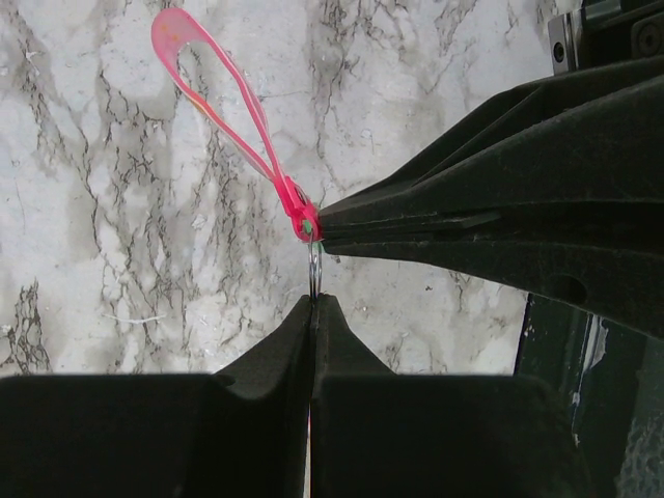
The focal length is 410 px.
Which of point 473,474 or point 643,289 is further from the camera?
point 643,289

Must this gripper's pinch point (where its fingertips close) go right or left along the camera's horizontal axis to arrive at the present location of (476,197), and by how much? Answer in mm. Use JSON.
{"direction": "right", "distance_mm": 41}

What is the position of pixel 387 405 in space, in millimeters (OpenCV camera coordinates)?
(4, 12, 32)

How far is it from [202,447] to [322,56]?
0.31 metres

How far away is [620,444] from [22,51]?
0.57 meters

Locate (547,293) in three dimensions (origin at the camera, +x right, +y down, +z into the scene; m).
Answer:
(0.049, 0.009, 0.095)

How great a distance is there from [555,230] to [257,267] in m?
0.24

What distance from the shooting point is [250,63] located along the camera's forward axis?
0.958ft

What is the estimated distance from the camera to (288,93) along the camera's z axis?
0.30 metres

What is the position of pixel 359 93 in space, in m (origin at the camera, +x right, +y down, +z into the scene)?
(0.018, -0.122, 0.308)

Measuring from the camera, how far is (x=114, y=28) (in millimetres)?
274

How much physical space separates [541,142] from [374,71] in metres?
0.26

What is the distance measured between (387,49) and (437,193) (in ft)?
0.82

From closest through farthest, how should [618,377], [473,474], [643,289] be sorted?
[473,474]
[643,289]
[618,377]

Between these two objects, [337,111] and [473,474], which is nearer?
[473,474]

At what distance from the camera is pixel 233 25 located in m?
0.29

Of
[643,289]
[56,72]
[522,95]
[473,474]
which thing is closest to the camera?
[473,474]

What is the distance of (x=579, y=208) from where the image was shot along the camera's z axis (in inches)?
3.43

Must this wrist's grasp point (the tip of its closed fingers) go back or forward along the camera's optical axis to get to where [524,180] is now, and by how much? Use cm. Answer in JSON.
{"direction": "back", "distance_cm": 6.2}

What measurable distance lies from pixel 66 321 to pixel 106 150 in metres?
0.12

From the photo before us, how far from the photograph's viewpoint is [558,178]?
81 mm

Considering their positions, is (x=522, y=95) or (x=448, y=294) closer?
(x=522, y=95)

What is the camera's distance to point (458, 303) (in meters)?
0.33

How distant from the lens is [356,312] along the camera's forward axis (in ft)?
1.05

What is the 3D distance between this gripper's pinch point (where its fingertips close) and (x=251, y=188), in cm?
17.2

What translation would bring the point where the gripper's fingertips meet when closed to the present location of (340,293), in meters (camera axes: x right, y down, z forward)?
(0.011, 0.011, 0.167)

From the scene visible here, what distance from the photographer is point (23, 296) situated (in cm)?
27.6
